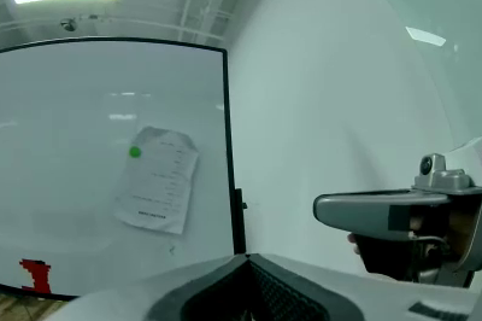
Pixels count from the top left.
Give a pixel on the paper, and its distance along the optical axis in centimeters. Answer: 158,179, 51.3 cm
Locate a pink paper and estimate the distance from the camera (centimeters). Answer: I'd need a view that shows the pink paper, and this one doesn't.
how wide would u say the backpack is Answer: The camera can't see the backpack from here.
